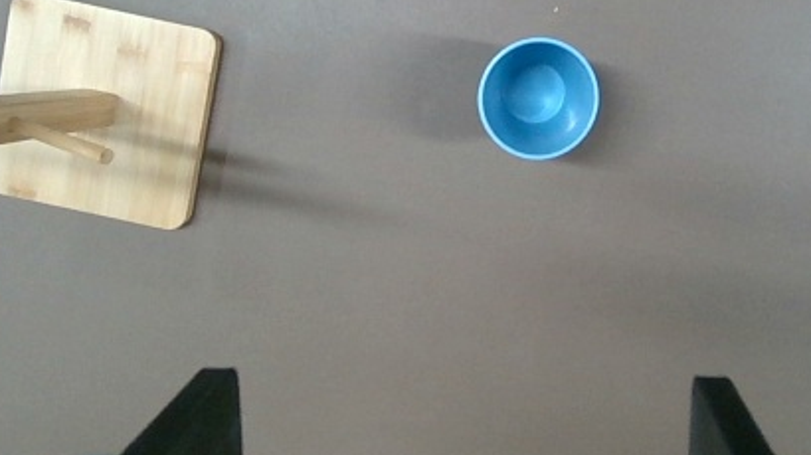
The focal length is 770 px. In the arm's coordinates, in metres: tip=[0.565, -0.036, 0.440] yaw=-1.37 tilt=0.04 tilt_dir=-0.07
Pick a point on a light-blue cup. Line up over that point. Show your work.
Light-blue cup: at (537, 91)
Going straight down, the gripper lands at: (497, 178)
Offset right in the image ≈ 0.032 m
Offset up in the image ≈ 0.068 m
Image right, in the arm's axes = (cos(yaw), sin(yaw)) = (cos(-1.37), sin(-1.37)) = (0.199, -0.980)
Image up, in the arm's axes = (-sin(yaw), cos(yaw)) = (0.980, 0.199)
Move = offset right * image right + offset up * image up = 0.032 * (0.199, -0.980) + 0.068 * (0.980, 0.199) = (0.073, -0.018) m
Goal = tip + move = (0.565, -0.036) + (0.073, -0.018) = (0.638, -0.054) m
Length of the move = sqrt(0.073^2 + (-0.018)^2) = 0.075 m
Lined up already (within 0.02 m)? 0.075 >= 0.02, so no
